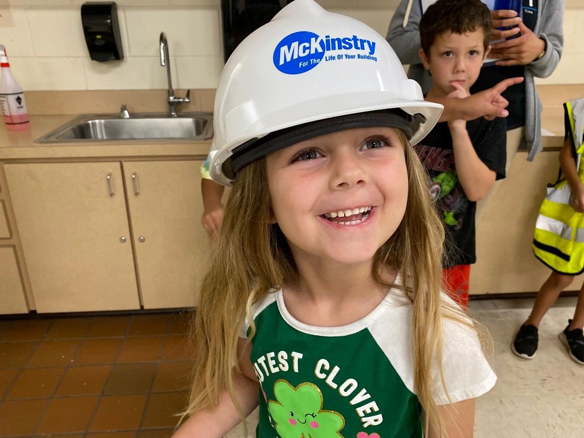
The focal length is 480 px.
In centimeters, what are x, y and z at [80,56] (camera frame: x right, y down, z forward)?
(-102, -79, 234)

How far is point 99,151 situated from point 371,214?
1561 millimetres

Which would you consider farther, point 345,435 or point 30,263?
point 30,263

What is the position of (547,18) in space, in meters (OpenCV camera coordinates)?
(0.82, -0.64, 1.52)

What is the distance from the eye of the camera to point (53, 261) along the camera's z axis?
84.1 inches

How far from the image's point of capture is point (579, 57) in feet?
8.04

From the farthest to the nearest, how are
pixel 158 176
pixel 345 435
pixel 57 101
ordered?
pixel 57 101, pixel 158 176, pixel 345 435

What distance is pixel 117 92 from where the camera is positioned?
2.40 meters

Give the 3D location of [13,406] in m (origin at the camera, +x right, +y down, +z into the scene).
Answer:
(-1.04, 0.70, 1.79)

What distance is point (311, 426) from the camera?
0.77m

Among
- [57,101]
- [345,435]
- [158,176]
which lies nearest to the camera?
[345,435]

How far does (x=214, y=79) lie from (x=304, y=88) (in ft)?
6.29

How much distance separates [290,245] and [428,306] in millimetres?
286

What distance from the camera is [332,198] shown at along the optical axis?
65cm

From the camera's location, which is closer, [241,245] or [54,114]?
[241,245]

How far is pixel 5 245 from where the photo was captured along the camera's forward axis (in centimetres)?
210

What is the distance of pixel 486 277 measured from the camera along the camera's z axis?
223 centimetres

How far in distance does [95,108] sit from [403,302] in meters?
2.15

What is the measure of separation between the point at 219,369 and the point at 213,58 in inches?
72.7

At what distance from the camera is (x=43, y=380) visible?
75.8 inches

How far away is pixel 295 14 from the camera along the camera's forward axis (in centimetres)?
65

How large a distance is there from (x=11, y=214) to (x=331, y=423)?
1.83m

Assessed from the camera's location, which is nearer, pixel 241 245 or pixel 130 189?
pixel 241 245
